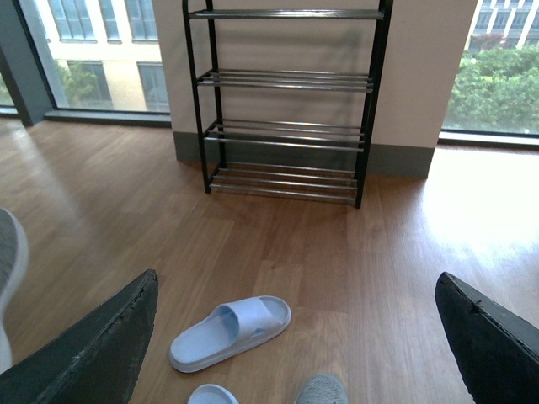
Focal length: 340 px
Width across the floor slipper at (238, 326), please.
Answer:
I'd say 101 mm.
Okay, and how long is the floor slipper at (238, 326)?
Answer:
Around 249 mm, longest side.
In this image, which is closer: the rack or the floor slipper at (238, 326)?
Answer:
That would be the floor slipper.
